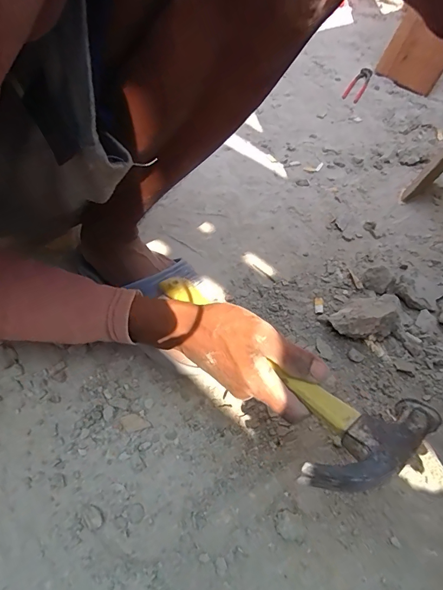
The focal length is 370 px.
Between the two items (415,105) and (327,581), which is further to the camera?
(415,105)

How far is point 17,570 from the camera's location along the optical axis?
298 mm

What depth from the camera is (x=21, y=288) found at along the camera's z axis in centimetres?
31.3

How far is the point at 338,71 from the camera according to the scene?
1.096 metres

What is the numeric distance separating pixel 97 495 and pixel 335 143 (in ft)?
2.691

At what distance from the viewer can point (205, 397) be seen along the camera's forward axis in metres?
0.416

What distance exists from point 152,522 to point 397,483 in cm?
24.7

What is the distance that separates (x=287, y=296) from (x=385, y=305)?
0.129 meters

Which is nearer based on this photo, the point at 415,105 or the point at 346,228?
the point at 346,228

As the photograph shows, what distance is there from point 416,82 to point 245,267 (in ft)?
2.837

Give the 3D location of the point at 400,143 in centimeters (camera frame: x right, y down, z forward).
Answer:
(40.7, -34.4, 85.2)

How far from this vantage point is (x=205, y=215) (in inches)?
24.98

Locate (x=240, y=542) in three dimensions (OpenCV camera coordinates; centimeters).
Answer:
(1.7, 22.4, 32.6)

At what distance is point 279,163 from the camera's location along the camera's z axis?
0.753 metres

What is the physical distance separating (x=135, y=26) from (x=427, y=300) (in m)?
0.490

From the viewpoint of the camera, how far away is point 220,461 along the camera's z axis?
0.371 meters

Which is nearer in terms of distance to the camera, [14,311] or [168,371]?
[14,311]

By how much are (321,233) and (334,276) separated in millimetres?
104

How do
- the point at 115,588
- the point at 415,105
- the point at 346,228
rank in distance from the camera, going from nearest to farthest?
the point at 115,588, the point at 346,228, the point at 415,105

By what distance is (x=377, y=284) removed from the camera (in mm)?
540

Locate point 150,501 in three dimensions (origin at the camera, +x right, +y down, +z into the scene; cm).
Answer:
(-6.7, 19.5, 34.0)

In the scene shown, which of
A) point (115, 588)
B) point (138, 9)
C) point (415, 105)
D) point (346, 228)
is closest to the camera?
point (138, 9)

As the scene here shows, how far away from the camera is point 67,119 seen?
245 millimetres
